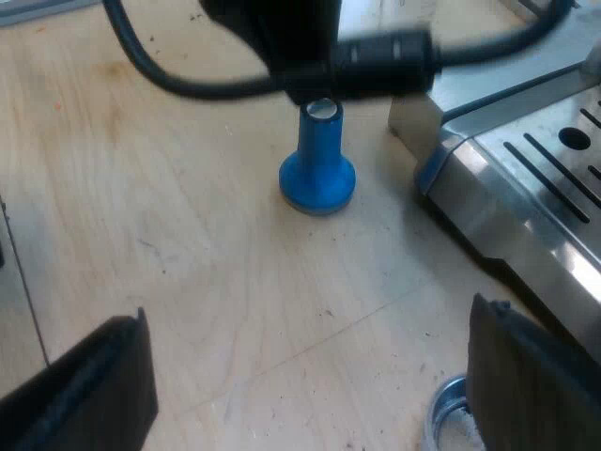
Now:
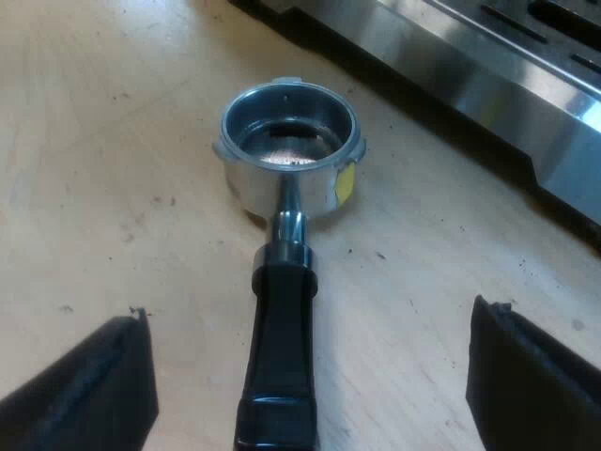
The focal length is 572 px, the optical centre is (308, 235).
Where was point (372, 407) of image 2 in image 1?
out of view
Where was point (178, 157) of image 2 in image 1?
[372, 396]
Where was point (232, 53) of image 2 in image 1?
[429, 277]
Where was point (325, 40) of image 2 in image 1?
[521, 281]
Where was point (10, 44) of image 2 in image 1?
[236, 234]
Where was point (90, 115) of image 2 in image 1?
[298, 330]
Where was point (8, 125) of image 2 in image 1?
[230, 329]
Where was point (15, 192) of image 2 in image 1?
[230, 408]
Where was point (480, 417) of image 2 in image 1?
on the gripper
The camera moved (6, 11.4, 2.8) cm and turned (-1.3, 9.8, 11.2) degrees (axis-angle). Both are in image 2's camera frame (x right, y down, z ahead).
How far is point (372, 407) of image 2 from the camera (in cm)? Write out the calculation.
Same point in image 1: out of view, so can't triangulate
Depth ≈ 21.1 cm
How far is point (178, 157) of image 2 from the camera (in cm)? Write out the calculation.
Same point in image 1: (372, 396)
Lens distortion: small
Without the rotation = (372, 396) rotated by (1.3, -9.8, -11.2) degrees = (303, 375)
Shift in y = 375 - 157 = 218 px
Pixels from centre = 375 - 235 = 140 px
Depth = (focal length · move down - pixels from centre · move ahead) / shift = (572 · 11.4 - 140 · 2.8) / 218 = (6520.8 - 392) / 218 = 6128.8 / 218 = 28.1 cm
